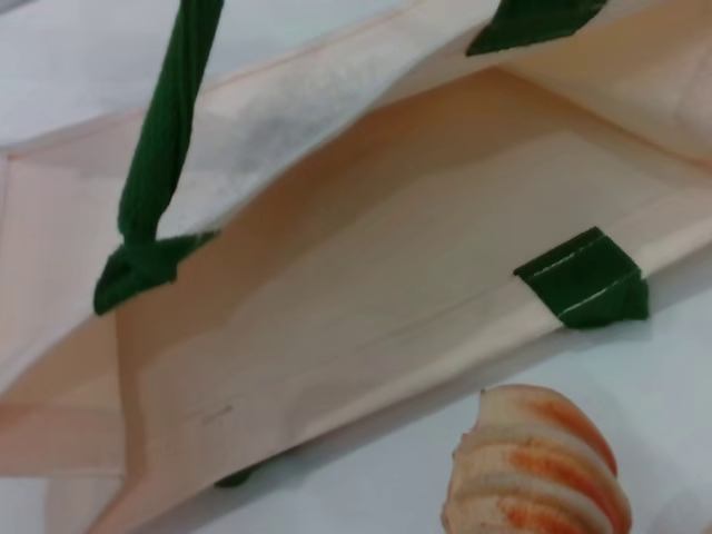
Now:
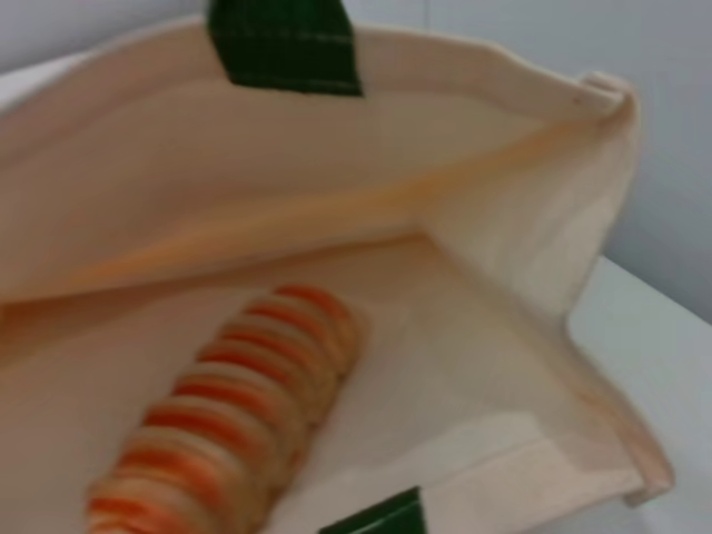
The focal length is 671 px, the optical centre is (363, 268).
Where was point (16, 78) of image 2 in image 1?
out of view
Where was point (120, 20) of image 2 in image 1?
out of view
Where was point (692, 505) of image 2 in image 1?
out of view
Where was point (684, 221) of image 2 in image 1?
out of view
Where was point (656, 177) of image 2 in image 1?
out of view
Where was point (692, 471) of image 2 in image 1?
out of view
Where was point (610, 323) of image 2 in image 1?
out of view
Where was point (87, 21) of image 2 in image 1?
out of view
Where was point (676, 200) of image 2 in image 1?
out of view
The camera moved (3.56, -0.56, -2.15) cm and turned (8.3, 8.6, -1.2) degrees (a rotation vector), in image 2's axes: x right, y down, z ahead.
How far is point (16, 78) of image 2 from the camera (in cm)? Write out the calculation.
Match in image 1: out of view, so can't triangulate
Depth by eye ~ 63.5 cm
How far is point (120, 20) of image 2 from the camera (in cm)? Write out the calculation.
Match in image 1: out of view, so can't triangulate
Depth by eye ~ 72.3 cm
